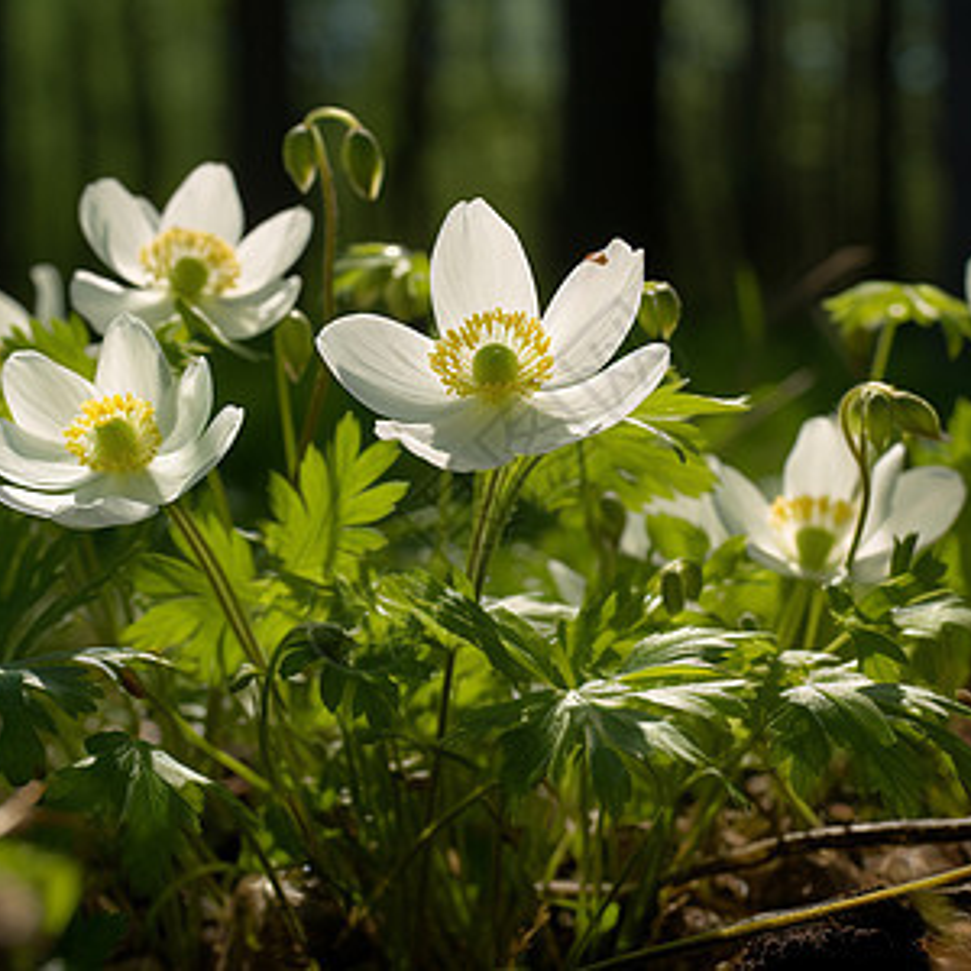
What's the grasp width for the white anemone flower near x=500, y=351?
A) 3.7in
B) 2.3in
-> B
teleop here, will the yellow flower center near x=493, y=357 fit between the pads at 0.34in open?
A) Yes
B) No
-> B
